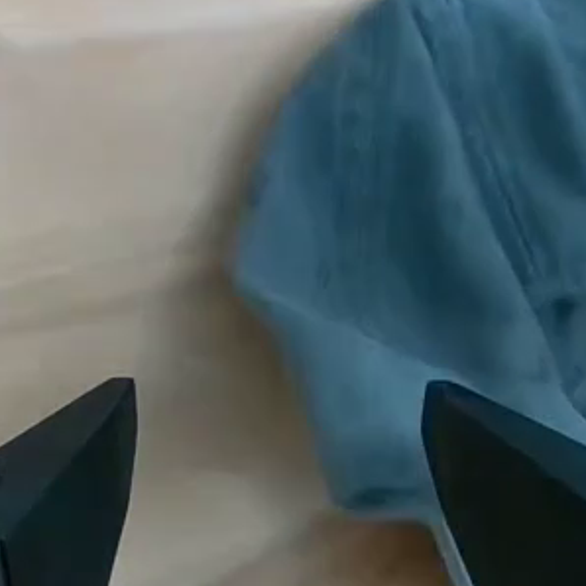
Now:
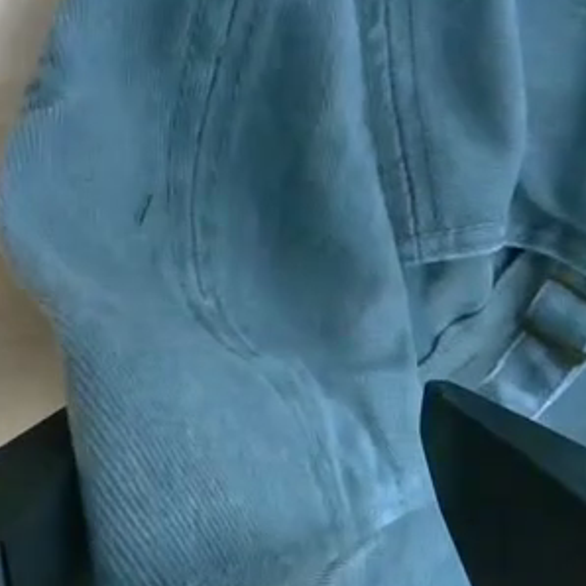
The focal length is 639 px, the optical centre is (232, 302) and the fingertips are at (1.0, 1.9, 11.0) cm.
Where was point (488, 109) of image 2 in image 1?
[577, 174]
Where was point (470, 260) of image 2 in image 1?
out of view
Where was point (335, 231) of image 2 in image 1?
[467, 278]
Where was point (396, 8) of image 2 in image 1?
[483, 113]
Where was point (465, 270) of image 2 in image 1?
out of view
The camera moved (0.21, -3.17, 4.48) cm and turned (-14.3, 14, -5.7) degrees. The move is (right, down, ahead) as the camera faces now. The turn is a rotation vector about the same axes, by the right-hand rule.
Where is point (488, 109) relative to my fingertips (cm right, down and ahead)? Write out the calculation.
In image 1: (577, 174)
Lens distortion: small
With the camera's turn undone = (577, 174) rotated by (14.3, -14, 5.7) degrees = (431, 45)
Disparity in y = 45 - 109 = -64 px
Pixels from centre = 45 - 302 = -257 px
Depth = (focal length * move down - pixels from centre * move ahead) / disparity = (639 * (-3.17) - (-257) * 4.48) / (-64) = (-2025.63 - (-1151.36)) / (-64) = -874.27 / (-64) = 13.7 cm
Right of the camera = (x - centre x) * depth / focal length = (488 - 232) * 13.7 / 639 = 5.5 cm
Down from the camera = (y - centre y) * depth / focal length = (109 - 302) * 13.7 / 639 = -4.1 cm
Offset = (right, down, depth) - fingertips = (5.5, -4.1, 13.7) - (1.0, 1.9, 11.0) = (4.5, -6.0, 2.7) cm
Between the fingers? no
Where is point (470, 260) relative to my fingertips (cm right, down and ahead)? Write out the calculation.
In image 1: out of view, so can't triangulate
Estimated depth: about 15.2 cm
Right of the camera = (x - centre x) * depth / focal length = (470 - 232) * 15.2 / 639 = 5.7 cm
Down from the camera = (y - centre y) * depth / focal length = (260 - 302) * 15.2 / 639 = -1.0 cm
Offset = (right, down, depth) - fingertips = (5.7, -1.0, 15.2) - (1.0, 1.9, 11.0) = (4.7, -2.9, 4.2) cm
Between the fingers? no
